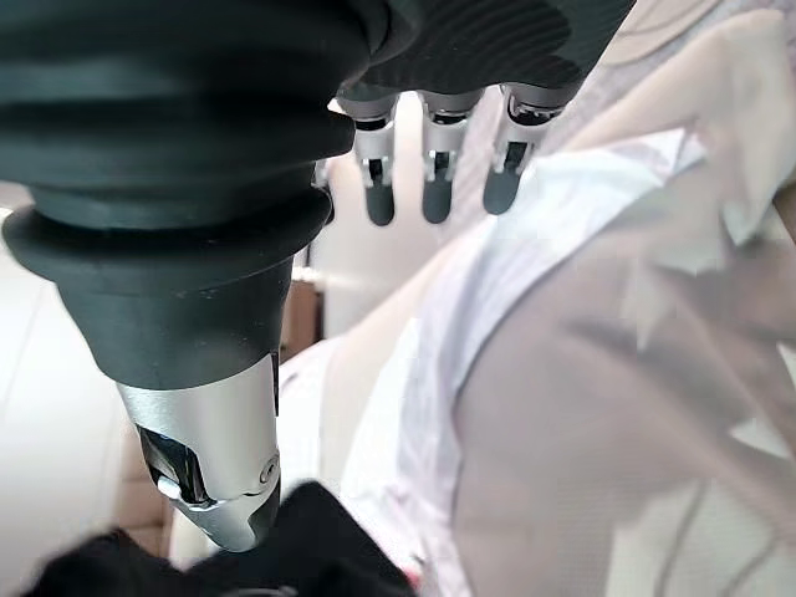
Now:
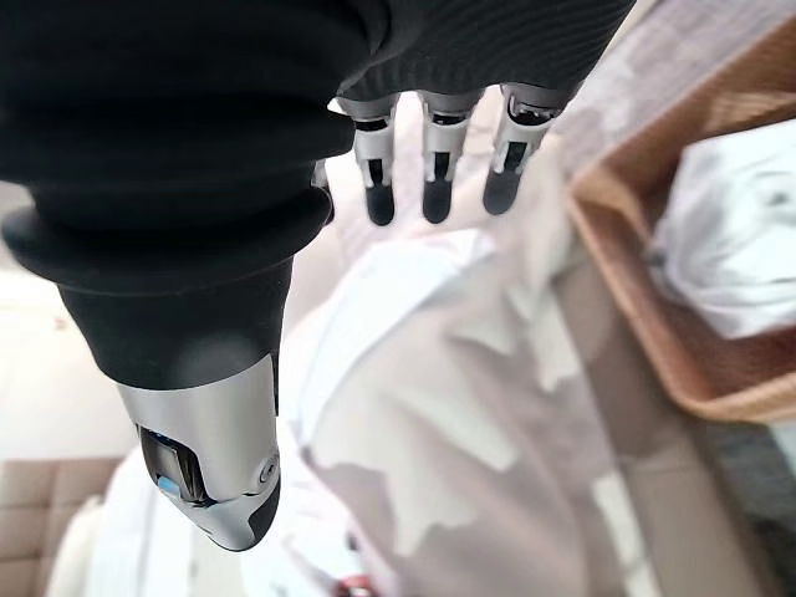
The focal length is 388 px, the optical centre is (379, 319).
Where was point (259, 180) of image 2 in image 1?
on the gripper
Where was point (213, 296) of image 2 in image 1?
on the gripper
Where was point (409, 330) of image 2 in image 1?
[593, 255]
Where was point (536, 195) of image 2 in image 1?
[755, 87]
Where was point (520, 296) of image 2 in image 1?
[736, 216]
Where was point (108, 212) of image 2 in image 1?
on the gripper
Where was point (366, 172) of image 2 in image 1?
on the gripper
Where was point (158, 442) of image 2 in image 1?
on the gripper
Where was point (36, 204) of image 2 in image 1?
on the gripper
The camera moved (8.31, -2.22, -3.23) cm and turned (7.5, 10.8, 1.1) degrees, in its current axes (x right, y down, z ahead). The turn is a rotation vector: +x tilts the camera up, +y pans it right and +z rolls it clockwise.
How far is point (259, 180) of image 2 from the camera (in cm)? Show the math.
Same point in image 1: it moves with the camera, so can't triangulate
Depth ≈ 5.2 cm
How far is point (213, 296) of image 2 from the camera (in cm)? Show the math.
Same point in image 1: it moves with the camera, so can't triangulate
Depth ≈ 5.2 cm
